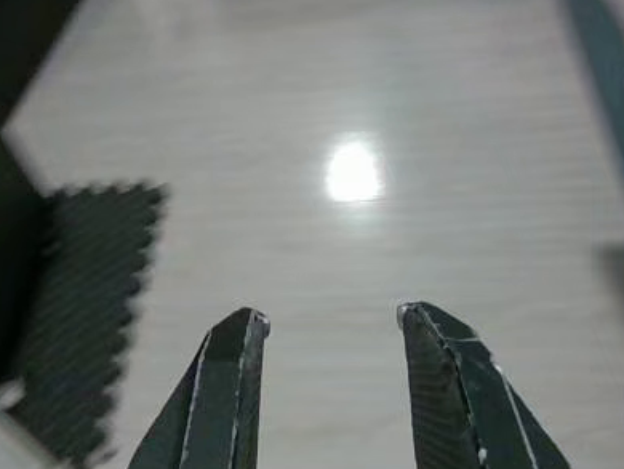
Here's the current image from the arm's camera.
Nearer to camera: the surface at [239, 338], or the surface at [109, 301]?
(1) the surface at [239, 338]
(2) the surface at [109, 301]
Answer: (1)
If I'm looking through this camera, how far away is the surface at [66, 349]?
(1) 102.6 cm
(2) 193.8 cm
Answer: (1)
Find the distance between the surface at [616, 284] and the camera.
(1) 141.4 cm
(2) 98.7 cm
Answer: (2)
